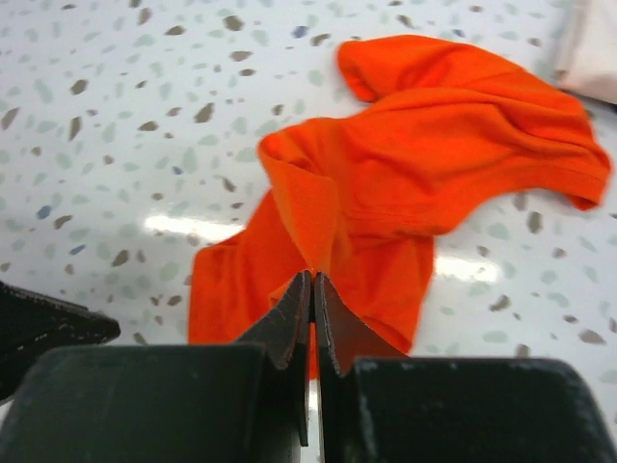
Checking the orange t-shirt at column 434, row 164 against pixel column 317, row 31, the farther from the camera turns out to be pixel column 317, row 31.
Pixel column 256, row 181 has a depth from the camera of fourteen inches.
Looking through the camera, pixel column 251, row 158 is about fourteen inches away.
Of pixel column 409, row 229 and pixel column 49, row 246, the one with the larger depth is pixel column 49, row 246.
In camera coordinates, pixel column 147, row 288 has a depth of fourteen inches.
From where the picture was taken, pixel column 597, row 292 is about thirteen inches away.
